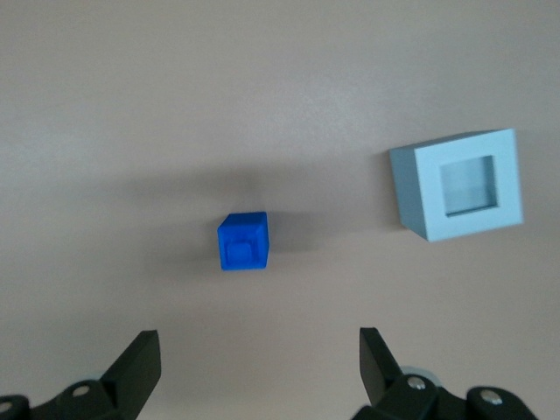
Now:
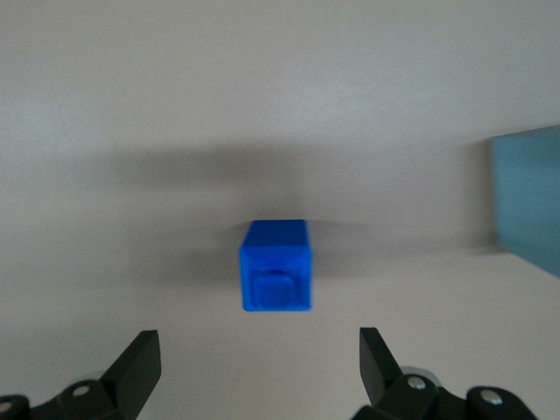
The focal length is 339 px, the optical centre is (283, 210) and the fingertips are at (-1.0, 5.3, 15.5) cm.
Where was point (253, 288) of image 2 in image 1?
[226, 253]
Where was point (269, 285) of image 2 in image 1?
[236, 250]
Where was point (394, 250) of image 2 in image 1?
[331, 230]
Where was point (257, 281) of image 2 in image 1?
[228, 247]
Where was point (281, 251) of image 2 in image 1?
[245, 228]
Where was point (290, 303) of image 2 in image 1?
[251, 261]
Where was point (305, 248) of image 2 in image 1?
[261, 225]
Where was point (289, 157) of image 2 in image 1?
[251, 168]
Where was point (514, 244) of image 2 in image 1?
[410, 224]
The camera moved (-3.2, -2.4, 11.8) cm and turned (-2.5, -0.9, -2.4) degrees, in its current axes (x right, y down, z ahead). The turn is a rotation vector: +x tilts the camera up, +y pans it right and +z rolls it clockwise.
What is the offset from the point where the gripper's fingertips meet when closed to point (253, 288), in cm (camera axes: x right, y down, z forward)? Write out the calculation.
Match in image 1: (226, 253)
Lens distortion: small
With the camera's turn undone = (226, 253) rotated by (2.5, 0.9, 2.4) degrees = (230, 236)
Disparity in y = 236 − 288 = -52 px
Pixels from centre = 236 − 210 = 26 px
Depth = (focal length × move down − pixels from centre × move ahead) ÷ disparity = (339 × (-2.4) − 26 × 11.8) ÷ (-52) = (-813.6 − 306.8) ÷ (-52) = -1120.4 ÷ (-52) = 21.5 cm
Right of the camera = (x − centre x) × depth ÷ focal length = (253 − 283) × 21.5 ÷ 339 = -1.9 cm
Down from the camera = (y − centre y) × depth ÷ focal length = (288 − 210) × 21.5 ÷ 339 = 4.9 cm
Offset = (right, down, depth) − fingertips = (-1.9, 4.9, 21.5) − (-1.0, 5.3, 15.5) = (-0.9, -0.4, 6.0) cm
Would closing now pinch that exact spot? no
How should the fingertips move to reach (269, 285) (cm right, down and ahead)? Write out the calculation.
Match in image 1: (236, 250)
Lens distortion: small
With the camera's turn undone = (236, 250) rotated by (2.5, 0.9, 2.4) degrees = (240, 233)
Disparity in y = 233 − 285 = -52 px
Pixels from centre = 233 − 210 = 23 px
Depth = (focal length × move down − pixels from centre × move ahead) ÷ disparity = (339 × (-2.4) − 23 × 11.8) ÷ (-52) = (-813.6 − 271.4) ÷ (-52) = -1085 ÷ (-52) = 20.9 cm
Right of the camera = (x − centre x) × depth ÷ focal length = (269 − 283) × 20.9 ÷ 339 = -0.9 cm
Down from the camera = (y − centre y) × depth ÷ focal length = (285 − 210) × 20.9 ÷ 339 = 4.6 cm
Offset = (right, down, depth) − fingertips = (-0.9, 4.6, 20.9) − (-1.0, 5.3, 15.5) = (0.1, -0.7, 5.4) cm
Would closing now pinch that exact spot? no
